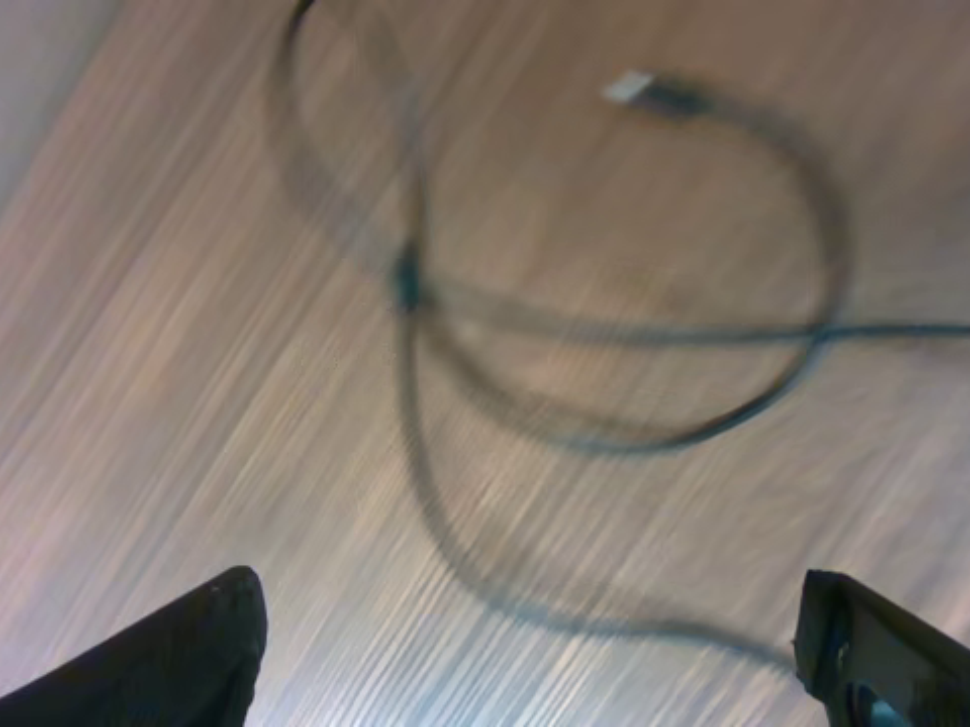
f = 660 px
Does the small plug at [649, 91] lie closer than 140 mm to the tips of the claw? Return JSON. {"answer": false}
